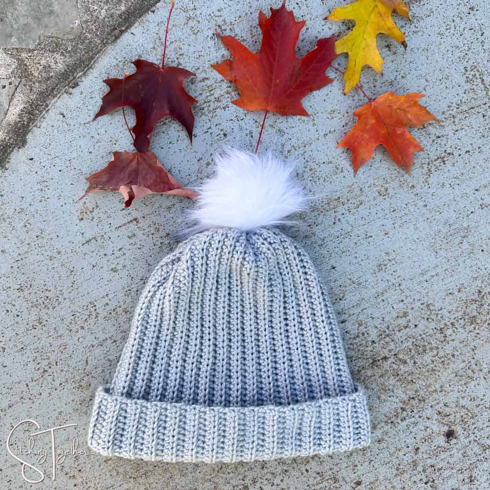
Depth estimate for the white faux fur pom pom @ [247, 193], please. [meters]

0.539 m

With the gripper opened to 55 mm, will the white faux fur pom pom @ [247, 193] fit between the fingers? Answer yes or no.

No

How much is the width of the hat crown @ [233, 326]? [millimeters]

173 mm

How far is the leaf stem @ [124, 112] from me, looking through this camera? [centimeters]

57.7 cm

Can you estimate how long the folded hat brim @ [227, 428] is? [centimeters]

22.6 cm

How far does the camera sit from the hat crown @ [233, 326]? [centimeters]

54.8 cm

